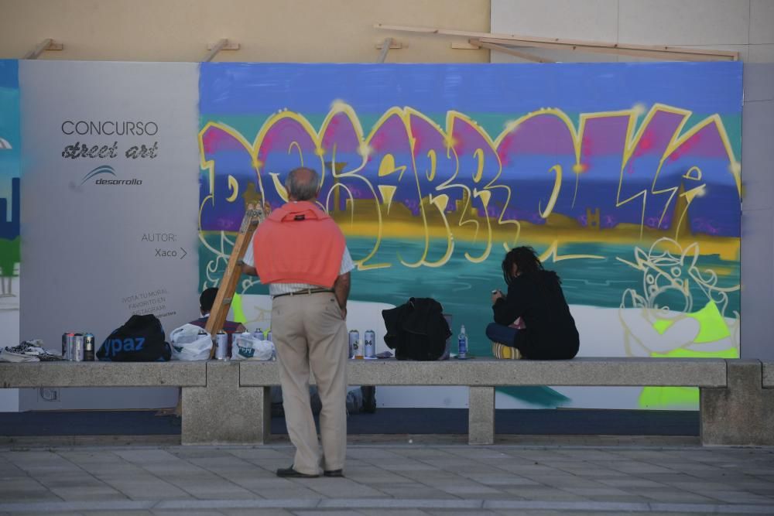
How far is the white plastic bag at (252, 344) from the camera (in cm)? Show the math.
Edge pixels: (232, 346), (274, 347)
Physical size: about 27.9 cm
Size in the image = sqrt((274 - 232)^2 + (347 - 346)^2) = 42 px
Focal length: about 2380 px
Depth = focal length * physical size / size in the image = 2380 * 27.9 / 42 = 1581.0 cm
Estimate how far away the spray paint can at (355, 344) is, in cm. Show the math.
Edge pixels: (354, 329), (354, 358)
Physical size: about 20.3 cm
Size in the image = 358 - 329 = 29 px
Depth = focal length * physical size / size in the image = 2380 * 20.3 / 29 = 1666.0 cm
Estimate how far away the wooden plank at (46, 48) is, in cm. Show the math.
Edge pixels: (22, 57), (63, 44)
Physical size: about 39.0 cm
Size in the image = sqrt((63 - 22)^2 + (57 - 44)^2) = 43 px
Depth = focal length * physical size / size in the image = 2380 * 39.0 / 43 = 2158.6 cm
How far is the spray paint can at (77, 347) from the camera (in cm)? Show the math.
Edge pixels: (79, 333), (77, 361)
Physical size: about 19.0 cm
Size in the image = sqrt((79 - 77)^2 + (361 - 333)^2) = 28 px
Depth = focal length * physical size / size in the image = 2380 * 19.0 / 28 = 1615.0 cm
